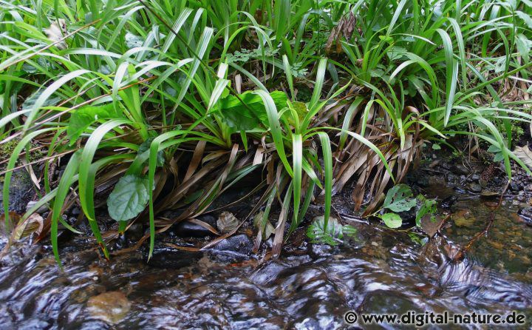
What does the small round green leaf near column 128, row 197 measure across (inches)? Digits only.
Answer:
1.8
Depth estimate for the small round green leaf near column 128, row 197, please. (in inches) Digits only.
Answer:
24.0
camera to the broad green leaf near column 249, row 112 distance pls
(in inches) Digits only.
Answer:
24.5
